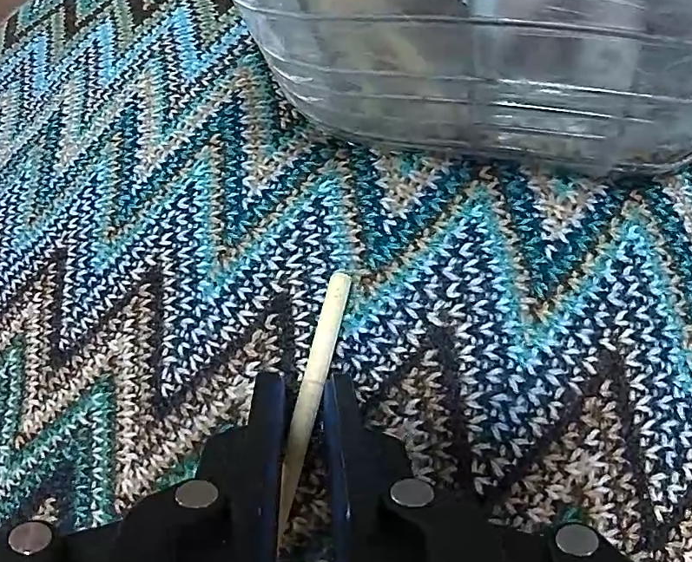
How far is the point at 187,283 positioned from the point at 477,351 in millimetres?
98

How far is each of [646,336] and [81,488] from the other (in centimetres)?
18.5

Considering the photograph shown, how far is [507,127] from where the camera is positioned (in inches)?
5.90

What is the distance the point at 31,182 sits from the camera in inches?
8.68

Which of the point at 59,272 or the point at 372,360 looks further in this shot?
the point at 59,272

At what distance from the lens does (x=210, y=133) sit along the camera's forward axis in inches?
8.02

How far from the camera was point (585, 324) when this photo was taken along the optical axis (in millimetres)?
143

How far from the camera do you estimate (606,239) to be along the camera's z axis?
151 mm

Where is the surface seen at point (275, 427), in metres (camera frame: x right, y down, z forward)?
(-0.014, 0.030, 0.105)

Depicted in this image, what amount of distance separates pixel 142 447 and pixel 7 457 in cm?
6.5

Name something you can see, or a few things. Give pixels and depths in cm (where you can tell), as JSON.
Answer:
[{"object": "wire basket", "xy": [472, 9]}, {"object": "chopstick", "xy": [320, 347], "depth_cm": 14.6}]

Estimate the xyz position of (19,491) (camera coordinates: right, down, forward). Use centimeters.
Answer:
(-11.8, 8.0, 16.0)

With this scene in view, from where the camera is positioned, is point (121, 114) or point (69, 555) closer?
point (69, 555)

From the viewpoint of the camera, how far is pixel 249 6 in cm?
13.3

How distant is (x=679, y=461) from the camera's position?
0.121m

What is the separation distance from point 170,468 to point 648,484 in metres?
0.140

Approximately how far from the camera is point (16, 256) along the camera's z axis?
0.204m

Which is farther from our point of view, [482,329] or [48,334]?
[48,334]
